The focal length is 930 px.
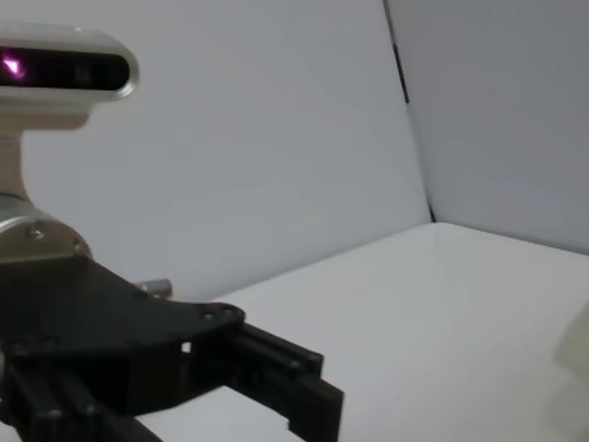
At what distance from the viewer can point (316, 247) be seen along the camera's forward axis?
902 mm

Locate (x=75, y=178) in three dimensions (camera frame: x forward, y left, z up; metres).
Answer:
(0.808, 0.191, 0.037)

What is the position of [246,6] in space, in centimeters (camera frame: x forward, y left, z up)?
(83.4, 4.4, 19.4)

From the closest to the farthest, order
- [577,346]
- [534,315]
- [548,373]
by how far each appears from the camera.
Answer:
[577,346], [548,373], [534,315]

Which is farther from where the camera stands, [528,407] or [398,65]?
[398,65]

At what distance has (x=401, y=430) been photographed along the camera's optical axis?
1.730 feet

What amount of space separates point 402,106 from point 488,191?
131mm

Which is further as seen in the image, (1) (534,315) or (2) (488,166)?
(2) (488,166)

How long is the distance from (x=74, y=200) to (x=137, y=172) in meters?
0.060

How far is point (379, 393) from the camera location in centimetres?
58.0

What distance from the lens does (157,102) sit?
0.821 meters

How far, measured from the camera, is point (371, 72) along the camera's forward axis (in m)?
0.889

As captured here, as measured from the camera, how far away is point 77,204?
2.665ft

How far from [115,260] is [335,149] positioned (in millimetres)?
232

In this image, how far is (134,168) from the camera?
824 mm

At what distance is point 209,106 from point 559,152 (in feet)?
1.012

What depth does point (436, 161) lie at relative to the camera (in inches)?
35.30

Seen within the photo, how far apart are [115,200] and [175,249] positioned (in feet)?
0.238

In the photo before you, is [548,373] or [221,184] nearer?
[548,373]

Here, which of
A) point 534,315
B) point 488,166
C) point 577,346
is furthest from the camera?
point 488,166

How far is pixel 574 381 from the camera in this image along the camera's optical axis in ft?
1.763

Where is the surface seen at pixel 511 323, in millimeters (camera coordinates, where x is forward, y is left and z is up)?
(640, -148, -69)

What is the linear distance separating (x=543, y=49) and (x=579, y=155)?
8.4cm
